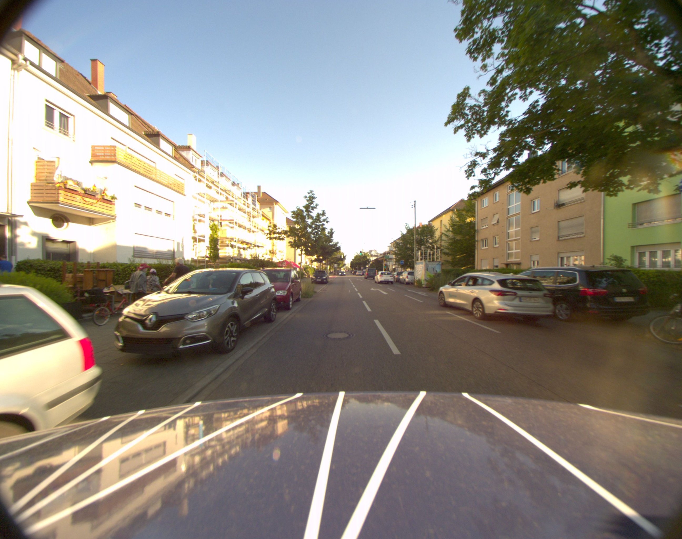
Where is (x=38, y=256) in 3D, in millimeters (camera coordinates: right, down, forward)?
(-14221, -721, 11205)

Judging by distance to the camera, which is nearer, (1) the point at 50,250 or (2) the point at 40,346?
(2) the point at 40,346

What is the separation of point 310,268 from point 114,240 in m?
60.4

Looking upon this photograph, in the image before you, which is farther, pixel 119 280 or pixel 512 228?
pixel 512 228

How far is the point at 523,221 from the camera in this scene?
25.0 m

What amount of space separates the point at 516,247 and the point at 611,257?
9.89m

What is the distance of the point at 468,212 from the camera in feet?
117

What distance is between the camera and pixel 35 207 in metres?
10.9

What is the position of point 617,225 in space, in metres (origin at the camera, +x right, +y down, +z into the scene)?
(18.58, -3.17, 16.16)

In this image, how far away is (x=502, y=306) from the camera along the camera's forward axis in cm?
636

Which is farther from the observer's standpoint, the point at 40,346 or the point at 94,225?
the point at 94,225

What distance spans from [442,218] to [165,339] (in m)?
48.5

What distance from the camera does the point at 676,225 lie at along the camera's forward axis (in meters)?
13.4

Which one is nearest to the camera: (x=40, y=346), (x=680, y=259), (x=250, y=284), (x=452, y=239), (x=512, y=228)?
(x=40, y=346)

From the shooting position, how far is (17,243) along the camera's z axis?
10.5 m

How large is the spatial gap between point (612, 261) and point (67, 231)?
1159 inches

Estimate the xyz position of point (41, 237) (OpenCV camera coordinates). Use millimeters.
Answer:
(-14231, -1620, 11335)

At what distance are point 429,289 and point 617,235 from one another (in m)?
12.6

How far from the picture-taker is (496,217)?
2954 cm

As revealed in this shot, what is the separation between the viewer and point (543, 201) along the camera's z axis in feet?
73.8

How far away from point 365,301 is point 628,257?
692 inches

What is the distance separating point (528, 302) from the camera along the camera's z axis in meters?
5.91

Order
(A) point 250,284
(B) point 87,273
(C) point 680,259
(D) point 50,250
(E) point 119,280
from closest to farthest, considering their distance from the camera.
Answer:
1. (A) point 250,284
2. (B) point 87,273
3. (E) point 119,280
4. (D) point 50,250
5. (C) point 680,259
